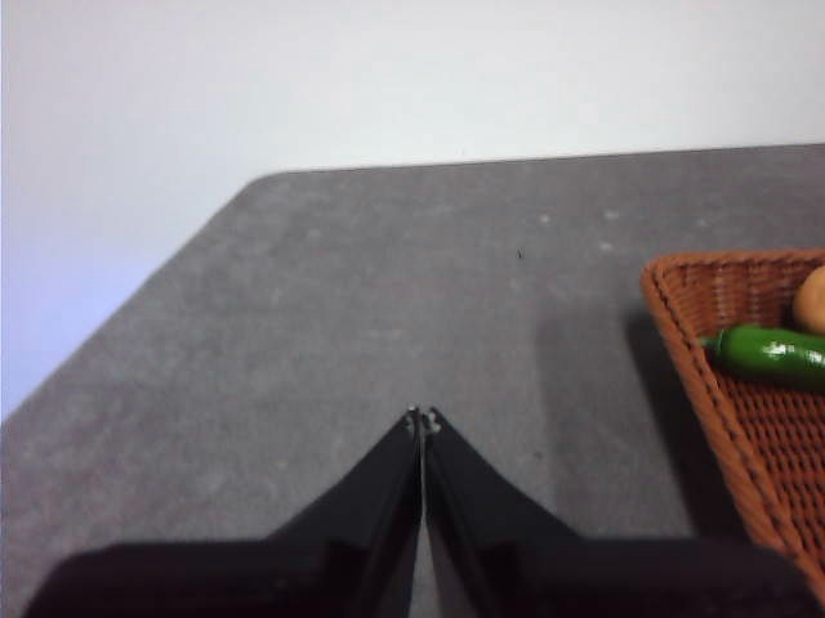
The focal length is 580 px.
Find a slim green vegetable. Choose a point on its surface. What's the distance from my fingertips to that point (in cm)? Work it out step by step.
Where the fingertips would meet: pixel (421, 427), depth ≈ 13.3 cm
Slim green vegetable: pixel (766, 354), depth ≈ 32.3 cm
Forward = object depth − fingertip depth = 32.3 − 13.3 = 19.0 cm
Right of the fingertips ≈ 18.9 cm
Down from the fingertips ≈ -0.2 cm
Total distance = √(forward² + right² + down²) = √(19.0² + 18.9² + (-0.2)²) = 26.8 cm
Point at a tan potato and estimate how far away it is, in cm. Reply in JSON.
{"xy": [806, 295], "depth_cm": 33.7}
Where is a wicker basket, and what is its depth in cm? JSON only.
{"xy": [763, 430], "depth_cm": 30.5}
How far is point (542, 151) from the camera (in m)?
0.755
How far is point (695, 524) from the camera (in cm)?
27.7
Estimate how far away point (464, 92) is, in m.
0.725
